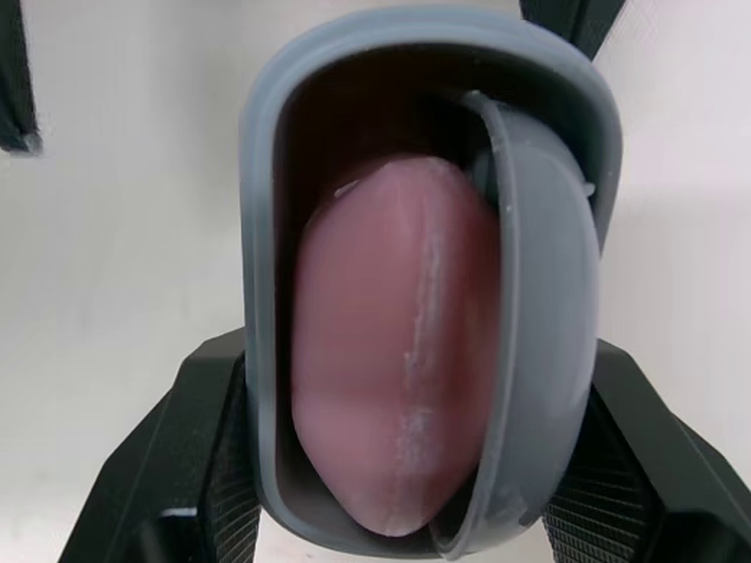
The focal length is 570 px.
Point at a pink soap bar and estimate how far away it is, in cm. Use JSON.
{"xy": [393, 341], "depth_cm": 5.7}
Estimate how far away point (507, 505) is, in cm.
6.2
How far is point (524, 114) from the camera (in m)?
0.06
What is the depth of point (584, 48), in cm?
6.8
